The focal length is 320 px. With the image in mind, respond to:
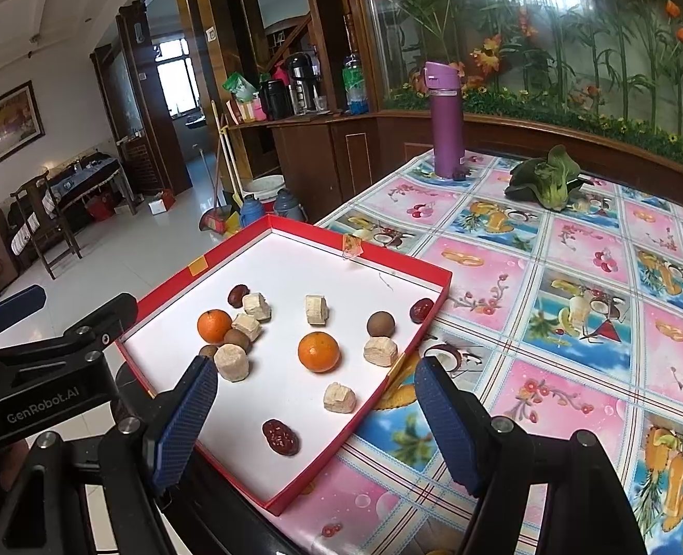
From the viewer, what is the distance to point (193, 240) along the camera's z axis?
7.145 ft

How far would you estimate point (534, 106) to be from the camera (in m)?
1.022

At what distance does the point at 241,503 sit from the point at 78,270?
3010 millimetres

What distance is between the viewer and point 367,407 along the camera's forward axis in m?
0.205

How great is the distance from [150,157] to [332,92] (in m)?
2.720

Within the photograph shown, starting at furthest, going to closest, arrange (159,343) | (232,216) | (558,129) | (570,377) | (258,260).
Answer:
(232,216) → (558,129) → (258,260) → (159,343) → (570,377)

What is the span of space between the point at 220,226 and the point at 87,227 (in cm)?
239.8

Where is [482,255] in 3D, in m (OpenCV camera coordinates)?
(0.170, -0.026, 0.360)

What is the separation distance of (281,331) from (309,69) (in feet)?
5.936

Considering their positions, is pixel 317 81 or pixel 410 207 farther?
pixel 317 81

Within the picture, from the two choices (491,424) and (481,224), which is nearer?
(491,424)

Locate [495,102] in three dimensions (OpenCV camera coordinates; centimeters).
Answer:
(67.4, -74.1, 110.8)

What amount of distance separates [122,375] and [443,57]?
1.535m

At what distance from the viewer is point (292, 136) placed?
1.586 metres

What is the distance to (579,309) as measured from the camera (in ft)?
0.868

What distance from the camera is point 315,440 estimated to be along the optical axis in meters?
0.204

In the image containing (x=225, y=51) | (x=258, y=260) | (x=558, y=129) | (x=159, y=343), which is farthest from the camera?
(x=225, y=51)

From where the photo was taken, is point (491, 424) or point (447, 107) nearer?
point (491, 424)

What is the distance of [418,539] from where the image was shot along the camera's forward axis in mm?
140

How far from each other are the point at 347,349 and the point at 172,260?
6.827ft

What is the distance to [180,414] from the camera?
78 mm

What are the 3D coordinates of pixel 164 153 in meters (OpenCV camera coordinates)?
(-1.959, -1.392, 2.979)

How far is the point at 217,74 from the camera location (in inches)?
66.25
